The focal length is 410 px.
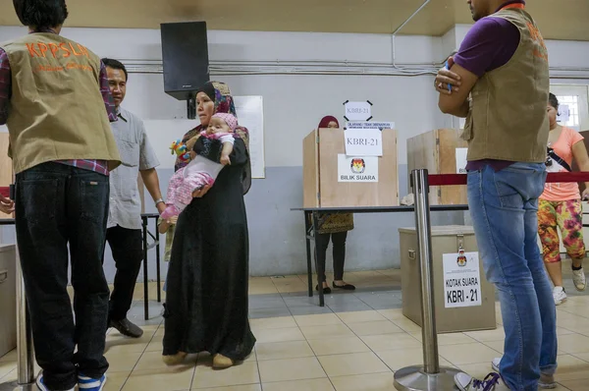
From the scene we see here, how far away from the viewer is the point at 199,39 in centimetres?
421

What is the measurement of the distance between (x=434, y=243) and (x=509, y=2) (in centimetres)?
130

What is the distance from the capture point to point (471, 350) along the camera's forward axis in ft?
6.65

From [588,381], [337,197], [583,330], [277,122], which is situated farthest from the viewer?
[277,122]

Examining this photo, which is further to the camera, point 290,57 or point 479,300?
point 290,57

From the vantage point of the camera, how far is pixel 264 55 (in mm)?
4734

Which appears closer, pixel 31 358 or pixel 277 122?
pixel 31 358

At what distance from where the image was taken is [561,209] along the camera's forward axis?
2945 millimetres

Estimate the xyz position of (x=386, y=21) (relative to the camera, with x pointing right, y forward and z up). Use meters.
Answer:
(1.03, 4.60, 1.95)

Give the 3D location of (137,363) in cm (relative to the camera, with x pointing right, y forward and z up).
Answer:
(-76, 200, -81)

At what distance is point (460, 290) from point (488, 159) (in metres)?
1.22

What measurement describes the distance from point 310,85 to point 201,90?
2977 millimetres

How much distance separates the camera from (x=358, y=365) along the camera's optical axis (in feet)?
6.11

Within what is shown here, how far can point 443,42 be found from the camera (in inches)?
198

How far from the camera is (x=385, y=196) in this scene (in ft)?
10.2

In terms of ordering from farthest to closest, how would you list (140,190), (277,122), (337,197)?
(277,122) → (140,190) → (337,197)

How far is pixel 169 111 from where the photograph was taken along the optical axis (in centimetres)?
456

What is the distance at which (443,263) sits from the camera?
228 centimetres

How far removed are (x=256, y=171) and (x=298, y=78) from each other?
1.20 meters

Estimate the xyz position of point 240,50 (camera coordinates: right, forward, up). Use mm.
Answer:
(-624, 4703, 1659)

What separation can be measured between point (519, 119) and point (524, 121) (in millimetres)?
20

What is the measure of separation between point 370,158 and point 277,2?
2064 mm

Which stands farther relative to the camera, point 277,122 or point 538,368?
point 277,122
